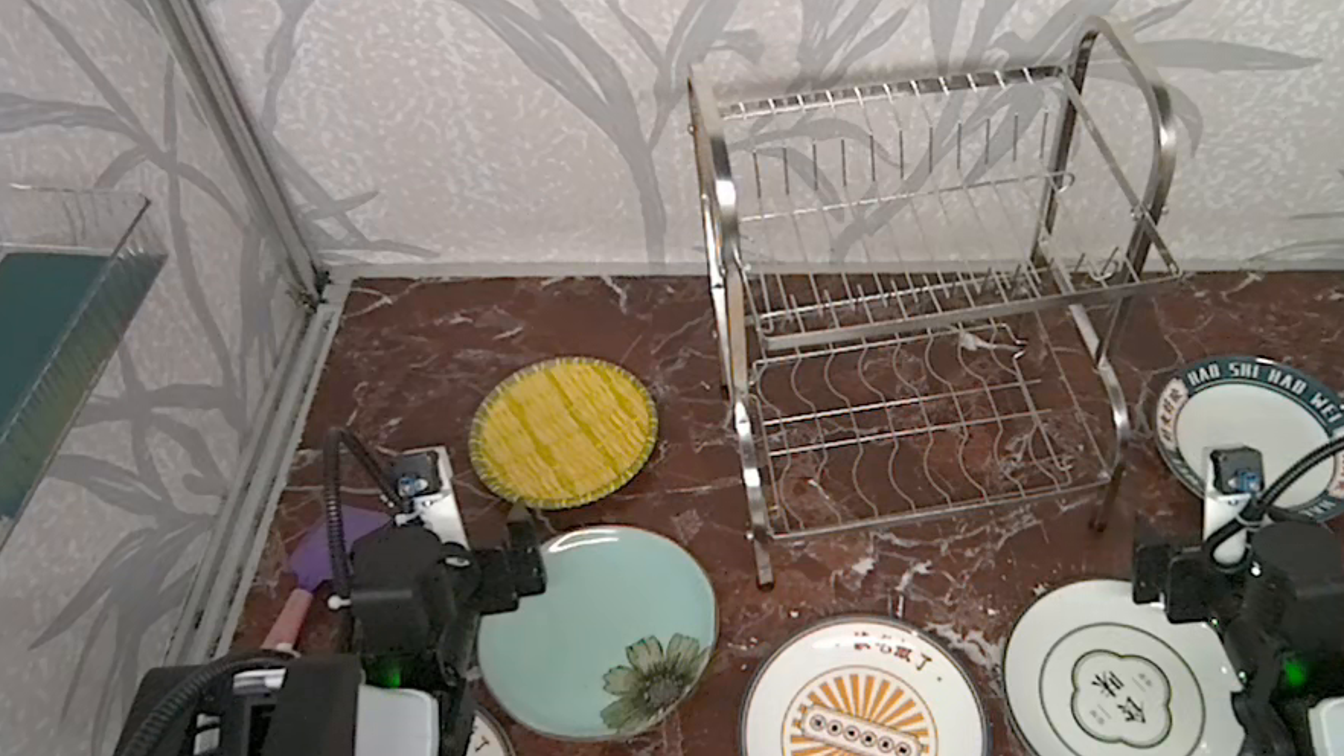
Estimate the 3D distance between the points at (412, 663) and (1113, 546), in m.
0.613
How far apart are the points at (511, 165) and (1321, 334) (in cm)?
87.4
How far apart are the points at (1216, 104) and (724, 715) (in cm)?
76.1
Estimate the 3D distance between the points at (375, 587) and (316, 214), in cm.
64.1
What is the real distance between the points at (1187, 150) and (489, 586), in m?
0.823
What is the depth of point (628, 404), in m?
1.106
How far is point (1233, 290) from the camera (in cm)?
123.8
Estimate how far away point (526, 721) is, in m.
0.892
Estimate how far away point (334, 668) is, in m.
0.516
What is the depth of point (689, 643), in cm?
94.6
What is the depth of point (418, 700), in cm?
68.8
